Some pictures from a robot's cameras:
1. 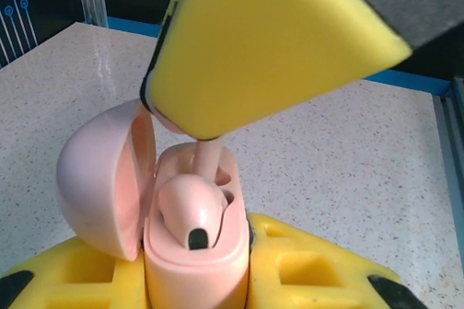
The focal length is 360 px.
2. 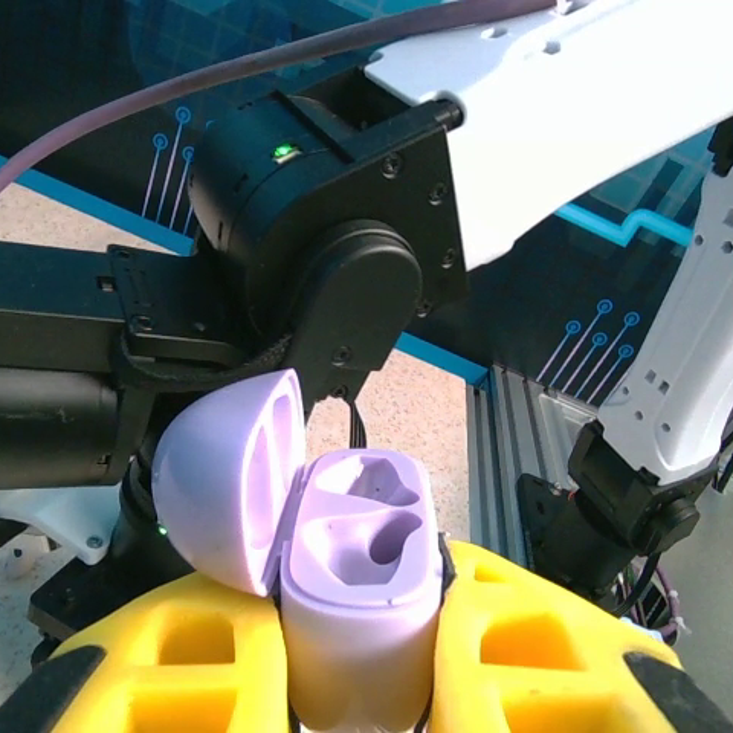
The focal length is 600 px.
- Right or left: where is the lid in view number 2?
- left
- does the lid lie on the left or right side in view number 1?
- left
